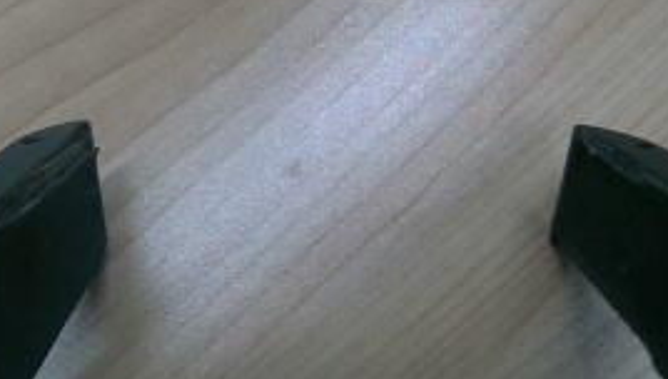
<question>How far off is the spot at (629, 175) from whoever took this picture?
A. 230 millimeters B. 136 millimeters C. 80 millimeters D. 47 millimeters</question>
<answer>C</answer>
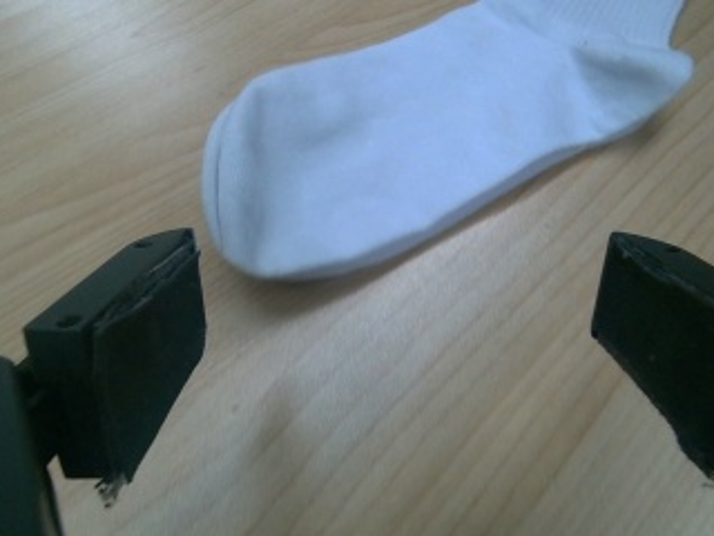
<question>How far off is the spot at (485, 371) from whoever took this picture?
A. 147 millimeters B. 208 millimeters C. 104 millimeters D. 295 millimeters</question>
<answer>A</answer>
